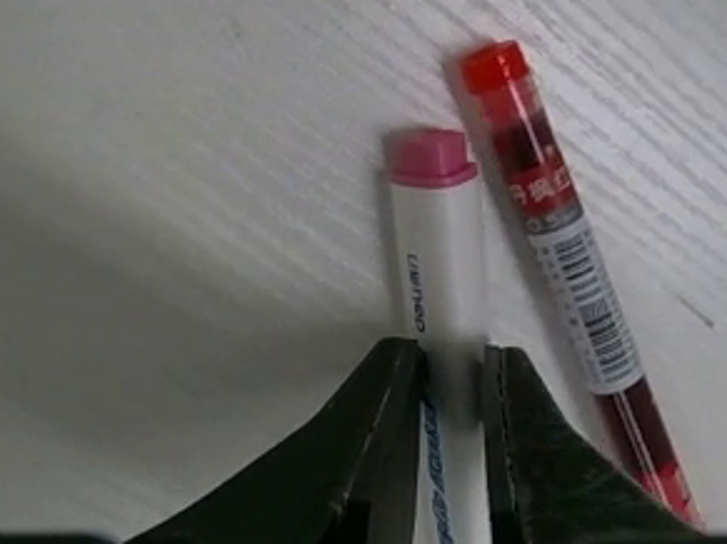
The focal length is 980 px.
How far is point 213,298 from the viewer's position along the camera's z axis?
0.147 meters

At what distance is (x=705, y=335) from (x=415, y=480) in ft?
0.194

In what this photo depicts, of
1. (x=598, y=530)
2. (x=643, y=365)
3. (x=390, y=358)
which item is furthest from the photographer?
(x=643, y=365)

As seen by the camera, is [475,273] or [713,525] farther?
[713,525]

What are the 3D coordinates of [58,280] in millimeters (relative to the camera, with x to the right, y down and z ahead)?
(-42, 1, 142)

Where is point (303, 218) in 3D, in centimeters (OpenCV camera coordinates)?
(-0.8, -0.8, 14.6)

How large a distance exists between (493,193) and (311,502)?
0.076 meters

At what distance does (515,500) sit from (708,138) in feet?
0.305

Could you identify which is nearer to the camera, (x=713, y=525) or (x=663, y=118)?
(x=663, y=118)

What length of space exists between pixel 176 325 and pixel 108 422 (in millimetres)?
17

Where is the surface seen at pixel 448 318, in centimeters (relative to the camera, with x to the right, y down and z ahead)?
(1.3, 0.7, 14.7)

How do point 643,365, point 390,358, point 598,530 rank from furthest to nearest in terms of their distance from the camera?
point 643,365, point 390,358, point 598,530

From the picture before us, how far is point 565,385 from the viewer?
16.2 centimetres

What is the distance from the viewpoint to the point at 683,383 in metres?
0.166

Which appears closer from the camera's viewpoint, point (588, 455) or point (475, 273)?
point (588, 455)

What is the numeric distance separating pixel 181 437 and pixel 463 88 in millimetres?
67

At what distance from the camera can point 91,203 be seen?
0.459ft

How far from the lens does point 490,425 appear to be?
10.9cm

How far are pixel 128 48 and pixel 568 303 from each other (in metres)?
0.074

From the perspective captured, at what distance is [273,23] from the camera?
0.139 meters

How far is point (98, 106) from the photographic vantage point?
137 mm

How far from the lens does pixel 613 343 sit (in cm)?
15.4

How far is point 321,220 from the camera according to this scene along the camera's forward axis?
0.481ft
